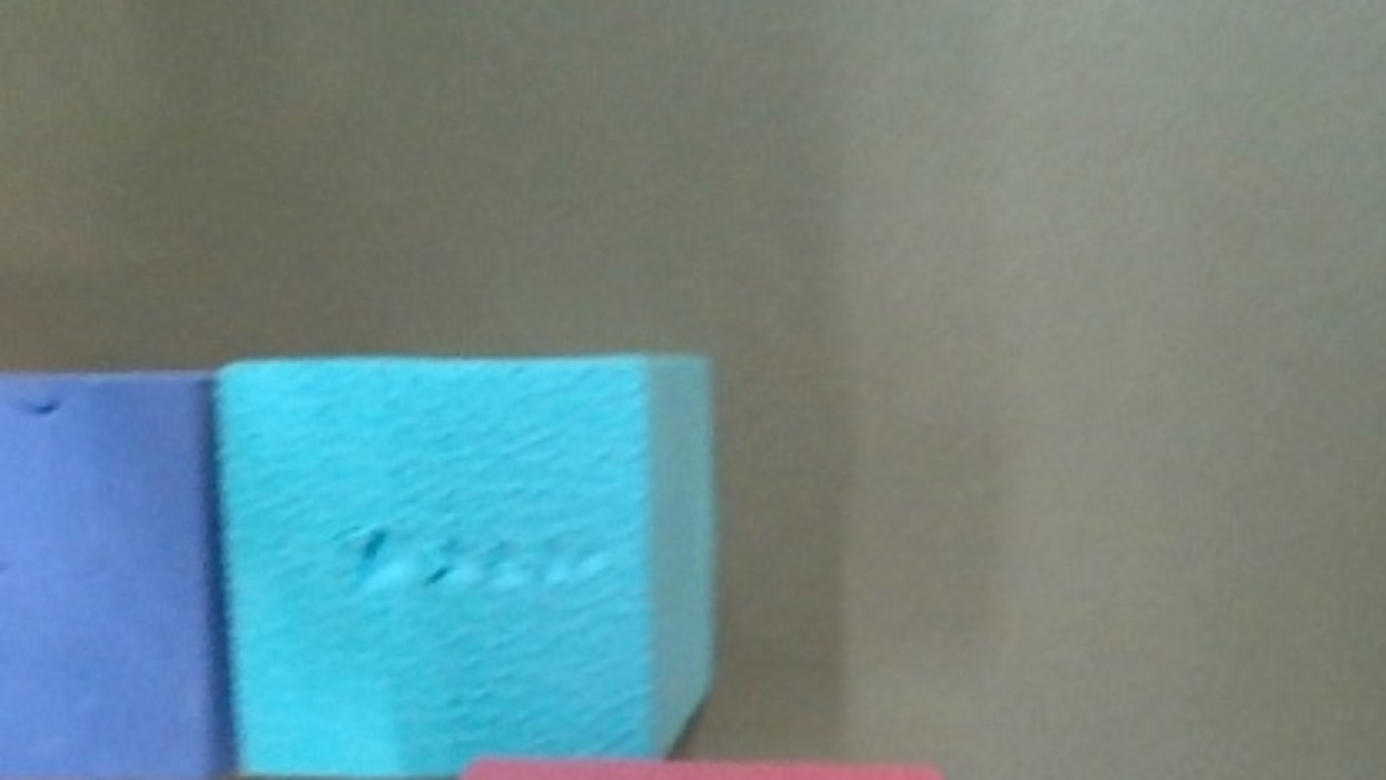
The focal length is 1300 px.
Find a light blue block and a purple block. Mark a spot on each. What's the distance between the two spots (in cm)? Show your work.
Light blue block: pixel (468, 541), depth ≈ 17.4 cm
Purple block: pixel (14, 525), depth ≈ 18.1 cm
Gap in the image plane ≈ 6.6 cm
Depth gap = 18.1 − 17.4 = 0.7 cm
Distance = √(gap in the image plane² + depth gap²) = √(6.6² + 0.7²) = 6.6 cm
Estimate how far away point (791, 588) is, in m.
0.232
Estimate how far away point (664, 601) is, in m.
0.186
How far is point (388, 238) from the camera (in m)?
0.229
